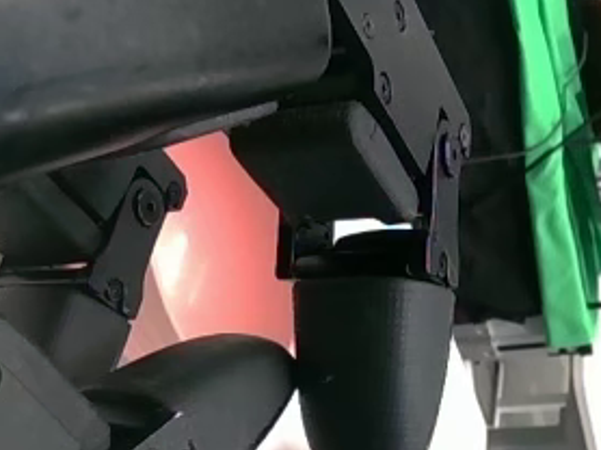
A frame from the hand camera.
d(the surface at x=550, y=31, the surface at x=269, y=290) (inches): 30
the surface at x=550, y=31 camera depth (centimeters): 109
